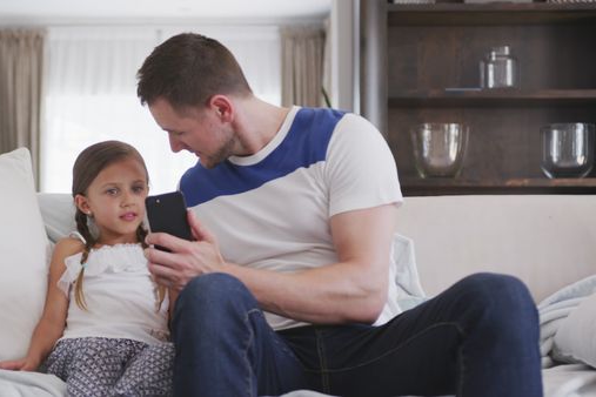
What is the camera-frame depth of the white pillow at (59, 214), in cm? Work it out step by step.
Edge pixels: (54, 193), (54, 242)
Real span across the line of sight ≈ 10.4 cm
Span in pixels = 242 - 193 = 49 px
Focal length ≈ 940 px
Depth = focal length · real span / span in pixels = 940 · 10.4 / 49 = 199.5 cm
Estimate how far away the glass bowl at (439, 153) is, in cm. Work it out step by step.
Edge pixels: (410, 137), (468, 137)
Real span across the line of sight ≈ 18.2 cm
Span in pixels = 468 - 410 = 58 px
Depth = focal length · real span / span in pixels = 940 · 18.2 / 58 = 295.0 cm
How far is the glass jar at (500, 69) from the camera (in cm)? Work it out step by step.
Edge pixels: (498, 46), (498, 88)
Real span across the line of sight ≈ 14.1 cm
Span in pixels = 88 - 46 = 42 px
Depth = focal length · real span / span in pixels = 940 · 14.1 / 42 = 315.6 cm
